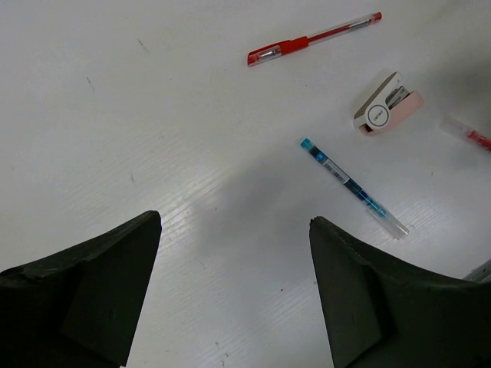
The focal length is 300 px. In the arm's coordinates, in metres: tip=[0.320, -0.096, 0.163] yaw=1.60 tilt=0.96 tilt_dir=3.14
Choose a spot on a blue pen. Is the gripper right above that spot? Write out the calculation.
Blue pen: pixel (382, 215)
Going straight down, the gripper lands at: (231, 214)
Error right in the picture: about 0.154 m
Error up in the picture: about 0.001 m
Picture right, in the arm's axes = (cos(yaw), sin(yaw)) = (cos(1.60), sin(1.60)) = (-0.029, 1.000)
Picture up, in the arm's axes = (-sin(yaw), cos(yaw)) = (-1.000, -0.029)
Move = error right * picture right + error up * picture up = 0.154 * (-0.029, 1.000) + 0.001 * (-1.000, -0.029) = (-0.005, 0.154) m
Target = tip + move = (0.320, -0.096) + (-0.005, 0.154) = (0.315, 0.058) m
Length of the move = sqrt((-0.005)^2 + 0.154^2) = 0.154 m
Lined up (within 0.02 m)? 0.154 >= 0.02, so no
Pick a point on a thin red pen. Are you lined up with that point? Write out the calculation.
Thin red pen: pixel (284, 47)
Going straight down, the gripper lands at: (231, 214)
Error right in the picture: about 0.051 m
Error up in the picture: about 0.168 m
Picture right, in the arm's axes = (cos(yaw), sin(yaw)) = (cos(1.60), sin(1.60)) = (-0.029, 1.000)
Picture up, in the arm's axes = (-sin(yaw), cos(yaw)) = (-1.000, -0.029)
Move = error right * picture right + error up * picture up = 0.051 * (-0.029, 1.000) + 0.168 * (-1.000, -0.029) = (-0.169, 0.046) m
Target = tip + move = (0.320, -0.096) + (-0.169, 0.046) = (0.151, -0.050) m
Length of the move = sqrt((-0.169)^2 + 0.046^2) = 0.175 m
Lined up (within 0.02 m)? 0.175 >= 0.02, so no
